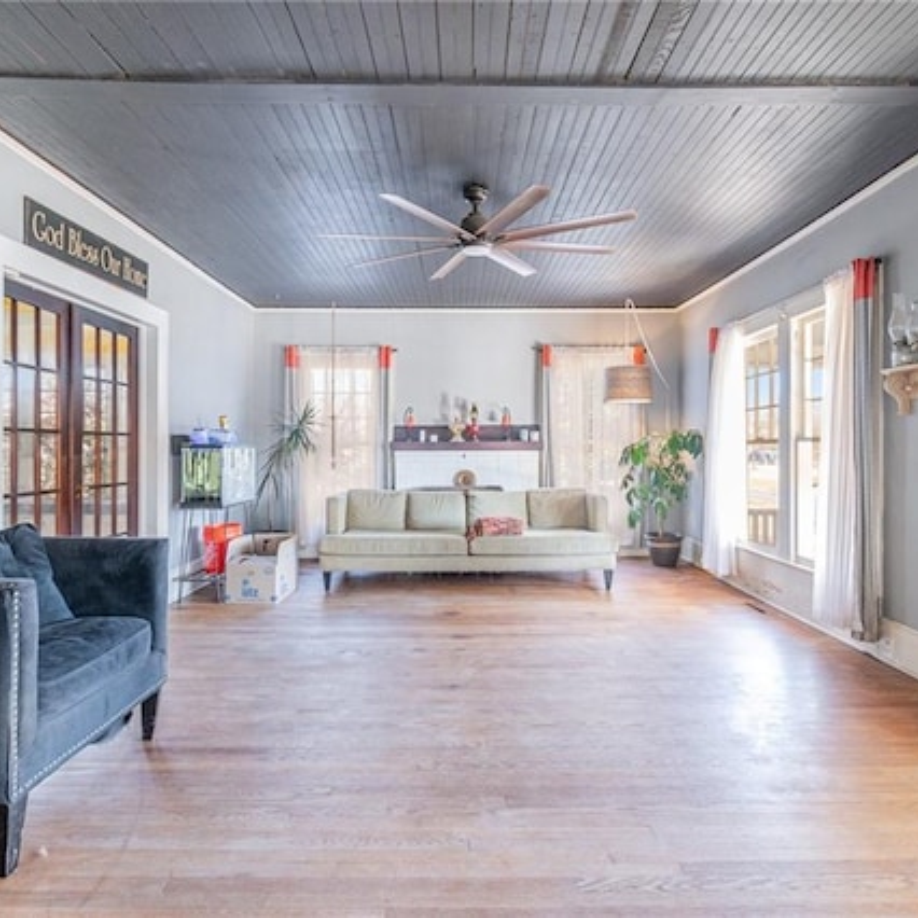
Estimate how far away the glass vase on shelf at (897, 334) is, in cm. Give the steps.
Edge pixels: (895, 293), (900, 364)
True span ≈ 38.5 cm
Apparent span = sqrt((900 - 895)^2 + (364 - 293)^2) = 71 px
Focal length ≈ 620 px
Depth = focal length * true span / apparent span = 620 * 38.5 / 71 = 336.2 cm
